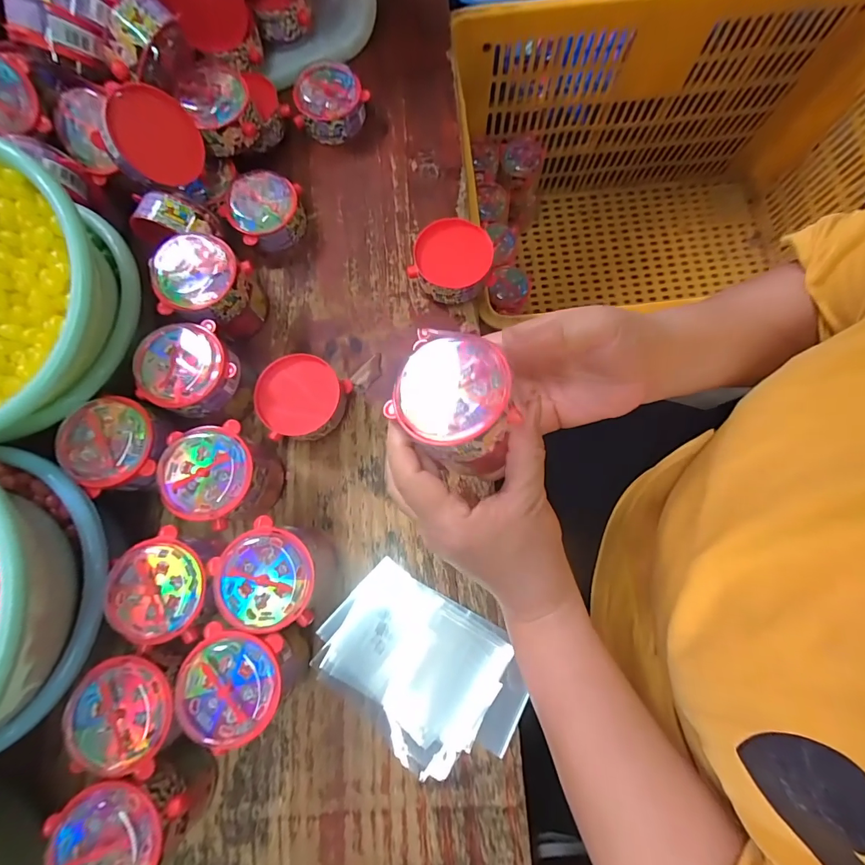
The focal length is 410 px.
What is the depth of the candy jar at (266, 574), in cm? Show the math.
Edge pixels: (209, 573), (338, 574)
True span ~ 9.5 cm
Span in the image = sqrt((338 - 209)**2 + (574 - 573)**2) = 129 px
Distance = focal length * true span / span in the image = 410 * 9.5 / 129 = 30.2 cm
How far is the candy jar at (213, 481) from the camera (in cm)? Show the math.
Edge pixels: (156, 475), (285, 475)
True span ~ 9.8 cm
Span in the image = 285 - 156 = 129 px
Distance = focal length * true span / span in the image = 410 * 9.8 / 129 = 31.1 cm
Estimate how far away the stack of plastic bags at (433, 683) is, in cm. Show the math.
Edge pixels: (344, 600), (505, 754)
True span ~ 17.1 cm
Span in the image = sqrt((505 - 344)**2 + (754 - 600)**2) = 223 px
Distance = focal length * true span / span in the image = 410 * 17.1 / 223 = 31.4 cm
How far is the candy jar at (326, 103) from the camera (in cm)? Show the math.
Edge pixels: (331, 61), (331, 145)
True span ~ 8.5 cm
Span in the image = 145 - 61 = 84 px
Distance = focal length * true span / span in the image = 410 * 8.5 / 84 = 41.5 cm
